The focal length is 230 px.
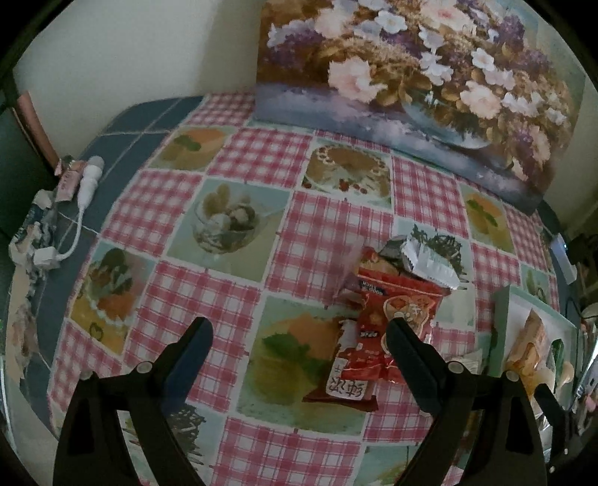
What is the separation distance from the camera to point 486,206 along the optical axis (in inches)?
11.04

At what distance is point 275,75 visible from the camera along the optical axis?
0.27 meters

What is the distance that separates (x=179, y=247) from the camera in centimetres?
22.5

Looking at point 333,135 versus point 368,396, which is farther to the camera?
point 333,135

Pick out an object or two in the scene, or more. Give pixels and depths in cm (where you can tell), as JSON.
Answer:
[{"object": "pale green tray", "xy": [501, 329]}, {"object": "checked tablecloth", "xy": [262, 157], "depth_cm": 28.8}, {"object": "silver wrapper", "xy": [434, 262], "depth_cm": 16.5}]

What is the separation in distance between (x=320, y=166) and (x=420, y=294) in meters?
0.20

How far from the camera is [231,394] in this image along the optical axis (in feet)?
0.55

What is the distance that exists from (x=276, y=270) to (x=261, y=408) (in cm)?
12.9

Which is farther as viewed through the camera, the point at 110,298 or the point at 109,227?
the point at 109,227

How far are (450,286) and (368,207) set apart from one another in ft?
0.44

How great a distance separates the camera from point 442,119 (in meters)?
0.25

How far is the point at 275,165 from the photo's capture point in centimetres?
28.1

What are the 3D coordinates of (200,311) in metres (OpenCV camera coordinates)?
(-0.091, 0.052, 0.197)

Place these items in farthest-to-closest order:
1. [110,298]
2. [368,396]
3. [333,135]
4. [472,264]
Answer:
[333,135] → [472,264] → [110,298] → [368,396]

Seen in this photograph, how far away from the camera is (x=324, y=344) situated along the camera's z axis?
19.0 centimetres

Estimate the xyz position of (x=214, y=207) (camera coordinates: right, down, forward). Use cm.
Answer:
(-9.6, -5.6, 24.9)

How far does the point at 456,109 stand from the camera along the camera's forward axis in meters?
0.23

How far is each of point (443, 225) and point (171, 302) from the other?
329 mm
